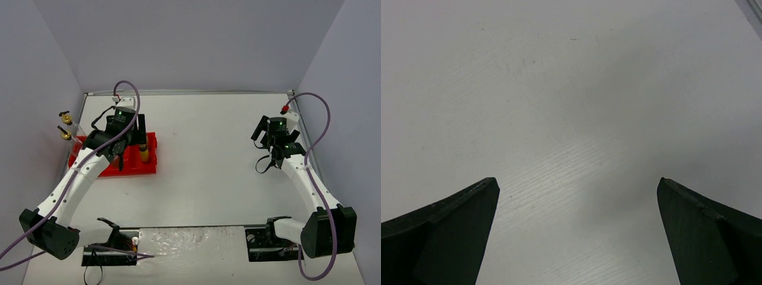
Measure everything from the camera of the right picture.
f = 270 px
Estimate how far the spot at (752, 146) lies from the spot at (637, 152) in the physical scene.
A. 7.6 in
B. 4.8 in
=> B.
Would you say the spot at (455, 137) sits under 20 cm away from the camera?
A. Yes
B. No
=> B.
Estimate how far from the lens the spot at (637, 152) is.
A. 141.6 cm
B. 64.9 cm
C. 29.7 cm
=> C.
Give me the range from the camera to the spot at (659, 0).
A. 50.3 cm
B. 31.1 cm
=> B.
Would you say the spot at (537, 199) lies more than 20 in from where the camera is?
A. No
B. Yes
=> A.
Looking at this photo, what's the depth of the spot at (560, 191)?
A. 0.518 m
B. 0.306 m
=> B.
